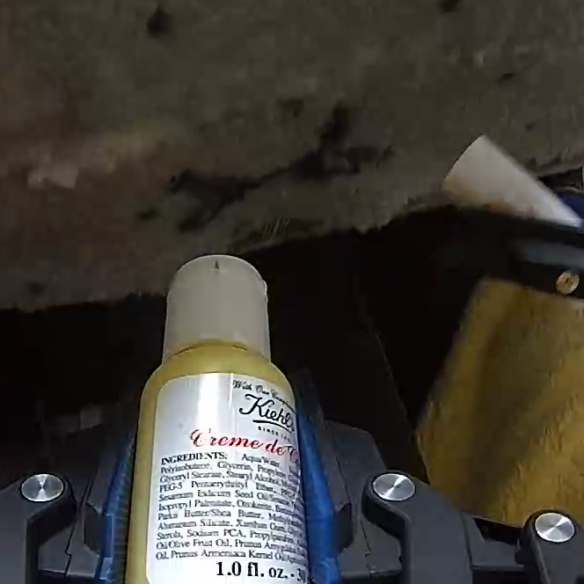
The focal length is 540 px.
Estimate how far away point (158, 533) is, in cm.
7.5
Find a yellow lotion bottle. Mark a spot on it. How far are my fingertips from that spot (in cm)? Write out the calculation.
Where the fingertips would meet: pixel (220, 390), depth: about 13.1 cm
Yellow lotion bottle: pixel (219, 458), depth: about 8.3 cm
Forward = object depth - fingertip depth = 8.3 - 13.1 = -4.8 cm
Right of the fingertips: about 0.0 cm
Down from the fingertips: about -0.1 cm
Distance = sqrt(forward^2 + right^2 + down^2) = sqrt((-4.8)^2 + 0.0^2 + (-0.1)^2) = 4.8 cm
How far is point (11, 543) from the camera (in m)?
0.064
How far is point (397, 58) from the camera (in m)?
0.169
